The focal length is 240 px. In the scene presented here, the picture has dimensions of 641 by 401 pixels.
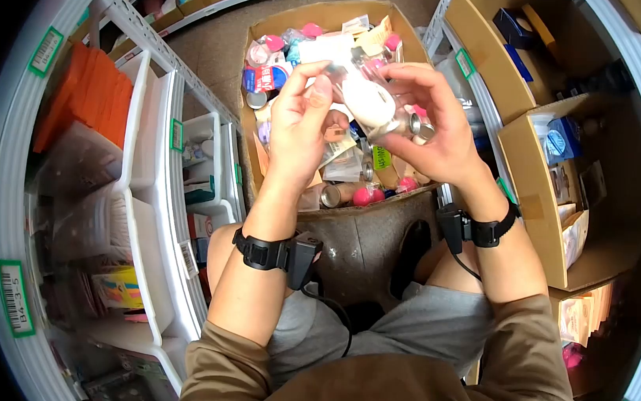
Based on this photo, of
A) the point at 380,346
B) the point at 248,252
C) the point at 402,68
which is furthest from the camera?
the point at 380,346

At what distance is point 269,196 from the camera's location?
0.254 metres

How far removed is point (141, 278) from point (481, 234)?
49.4 cm

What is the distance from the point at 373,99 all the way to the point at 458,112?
0.079 meters

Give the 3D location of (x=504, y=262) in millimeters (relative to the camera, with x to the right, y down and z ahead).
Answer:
(232, 78, 237)

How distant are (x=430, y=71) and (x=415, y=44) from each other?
46.0 cm

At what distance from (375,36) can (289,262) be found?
0.604 m

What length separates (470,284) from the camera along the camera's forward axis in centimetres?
31.9

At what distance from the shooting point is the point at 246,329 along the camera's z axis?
274 millimetres

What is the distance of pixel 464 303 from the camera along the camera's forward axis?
1.050ft

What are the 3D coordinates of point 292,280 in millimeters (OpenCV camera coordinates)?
(-35, 95, 281)

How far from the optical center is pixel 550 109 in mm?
233

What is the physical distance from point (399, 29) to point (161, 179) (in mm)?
698

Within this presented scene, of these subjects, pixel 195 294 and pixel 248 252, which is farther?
pixel 195 294

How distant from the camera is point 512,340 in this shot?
0.189 m

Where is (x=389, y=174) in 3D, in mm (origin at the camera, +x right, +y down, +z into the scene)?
(158, -60, 544)

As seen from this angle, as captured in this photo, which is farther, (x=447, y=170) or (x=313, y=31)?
(x=313, y=31)

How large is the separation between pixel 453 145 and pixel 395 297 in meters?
0.725

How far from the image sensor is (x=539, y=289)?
223mm

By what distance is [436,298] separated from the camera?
14.75 inches

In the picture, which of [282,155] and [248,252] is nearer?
[282,155]

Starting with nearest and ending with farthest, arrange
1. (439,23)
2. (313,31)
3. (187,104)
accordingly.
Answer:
1. (439,23)
2. (313,31)
3. (187,104)

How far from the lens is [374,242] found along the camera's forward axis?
2.828 feet
